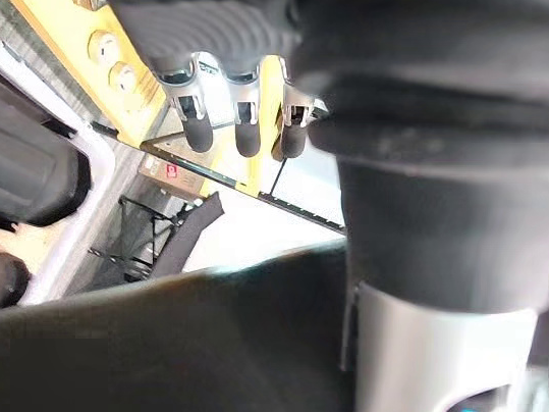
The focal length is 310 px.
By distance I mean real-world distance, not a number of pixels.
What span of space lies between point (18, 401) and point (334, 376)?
2.95 inches

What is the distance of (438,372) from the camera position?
64 millimetres

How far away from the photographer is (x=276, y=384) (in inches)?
3.00

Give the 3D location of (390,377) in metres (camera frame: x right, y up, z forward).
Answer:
(0.026, -0.038, 0.068)

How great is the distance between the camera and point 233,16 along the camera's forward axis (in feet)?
0.230

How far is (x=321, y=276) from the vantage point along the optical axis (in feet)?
0.301

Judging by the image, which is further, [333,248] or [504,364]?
[333,248]

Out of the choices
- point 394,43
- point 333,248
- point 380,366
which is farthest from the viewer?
point 333,248

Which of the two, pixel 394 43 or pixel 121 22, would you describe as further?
pixel 121 22

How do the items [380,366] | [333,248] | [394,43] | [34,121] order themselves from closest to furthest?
1. [394,43]
2. [380,366]
3. [333,248]
4. [34,121]

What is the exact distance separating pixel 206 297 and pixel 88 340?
1.22 inches

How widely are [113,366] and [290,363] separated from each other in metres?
0.044

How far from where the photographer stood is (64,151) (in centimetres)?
42.9

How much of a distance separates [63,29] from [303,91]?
82.6cm

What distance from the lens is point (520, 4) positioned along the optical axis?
1.64 inches

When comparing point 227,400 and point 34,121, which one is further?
point 34,121

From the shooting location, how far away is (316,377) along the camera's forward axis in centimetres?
7.7

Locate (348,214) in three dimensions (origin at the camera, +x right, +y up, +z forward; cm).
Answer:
(1.7, -0.2, 7.0)

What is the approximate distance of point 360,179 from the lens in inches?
2.44

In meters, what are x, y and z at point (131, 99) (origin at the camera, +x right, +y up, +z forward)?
(-0.435, 0.325, 0.944)

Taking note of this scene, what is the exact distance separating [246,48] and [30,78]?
43.6 centimetres

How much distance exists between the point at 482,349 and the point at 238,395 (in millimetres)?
54

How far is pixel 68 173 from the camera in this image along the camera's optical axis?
44.6 cm
